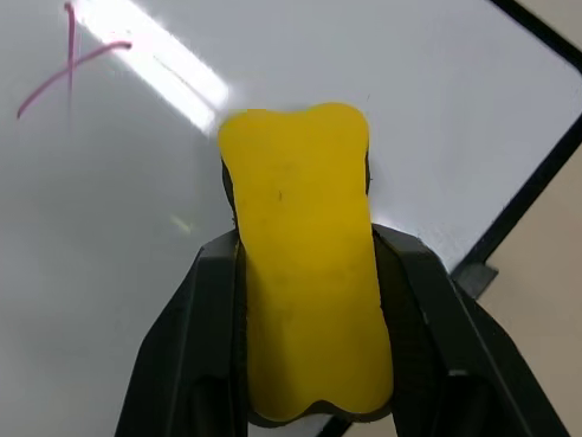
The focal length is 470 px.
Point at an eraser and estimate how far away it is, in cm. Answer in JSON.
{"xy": [304, 299], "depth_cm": 8.4}
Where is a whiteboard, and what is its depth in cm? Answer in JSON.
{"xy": [31, 276], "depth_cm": 12.4}
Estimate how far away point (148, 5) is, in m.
0.134
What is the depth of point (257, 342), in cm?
8.2
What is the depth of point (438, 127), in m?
0.122
